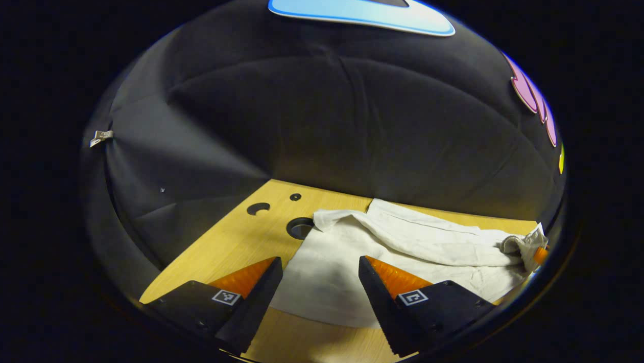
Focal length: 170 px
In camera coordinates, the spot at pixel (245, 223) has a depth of 24.6 centimeters.
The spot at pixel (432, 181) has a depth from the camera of 25.2 centimeters.
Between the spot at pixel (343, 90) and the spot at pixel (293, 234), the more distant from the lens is the spot at pixel (293, 234).
